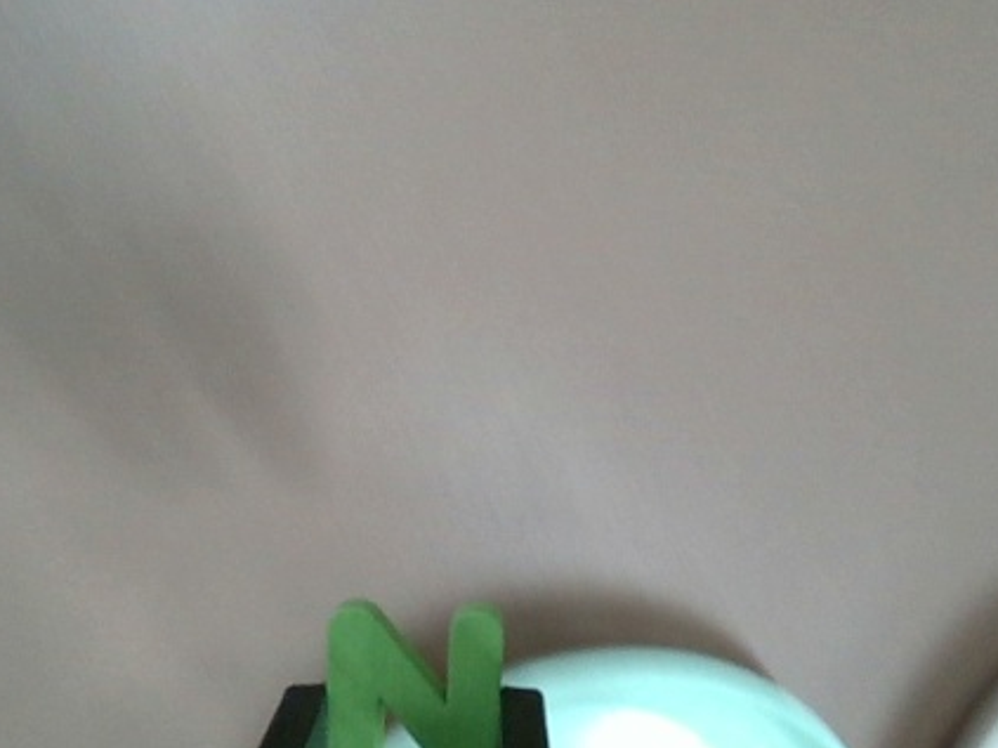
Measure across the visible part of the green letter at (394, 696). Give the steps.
True span ≈ 2.7 cm
Edge pixels: (329, 694), (498, 700)
Apparent span = √((498 - 329)² + (700 - 694)²) = 169 px
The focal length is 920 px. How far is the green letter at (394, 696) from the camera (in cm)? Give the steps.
Distance from the camera = focal length × true span / apparent span = 920 × 2.7 / 169 = 14.7 cm
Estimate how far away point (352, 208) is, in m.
0.233
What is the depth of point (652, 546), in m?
0.269
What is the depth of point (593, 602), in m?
0.269
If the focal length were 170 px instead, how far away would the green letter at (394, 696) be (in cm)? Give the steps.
Distance from the camera = focal length × true span / apparent span = 170 × 2.7 / 169 = 2.7 cm
